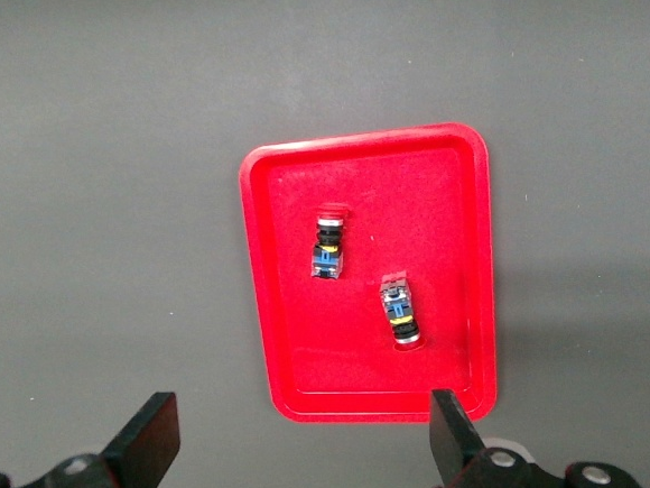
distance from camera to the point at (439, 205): 0.476 metres.
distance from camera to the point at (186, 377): 0.577 metres.
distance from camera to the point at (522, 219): 0.463 metres.
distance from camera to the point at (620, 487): 0.090 metres.
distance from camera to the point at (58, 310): 0.595 metres.
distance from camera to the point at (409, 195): 0.480 metres.
